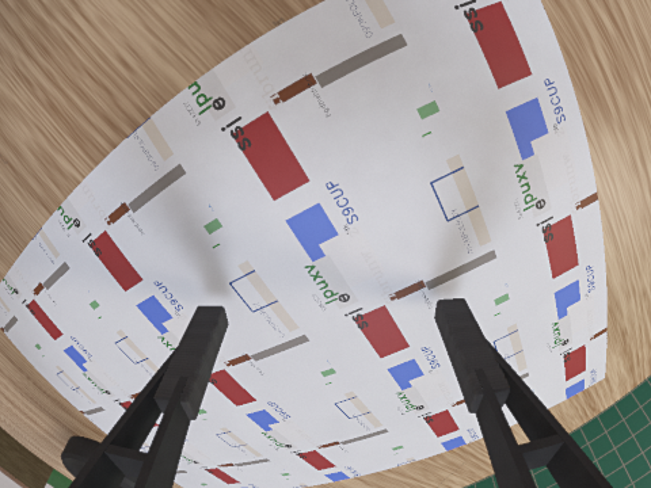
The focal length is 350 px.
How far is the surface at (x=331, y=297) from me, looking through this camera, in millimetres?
118 millimetres
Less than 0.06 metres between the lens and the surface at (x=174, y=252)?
nope
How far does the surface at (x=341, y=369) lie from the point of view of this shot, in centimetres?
13.5 centimetres
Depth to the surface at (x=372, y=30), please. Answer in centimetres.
8.0 centimetres
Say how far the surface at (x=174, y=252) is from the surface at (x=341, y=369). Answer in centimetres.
7.8 centimetres
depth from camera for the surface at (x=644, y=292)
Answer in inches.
4.5 inches
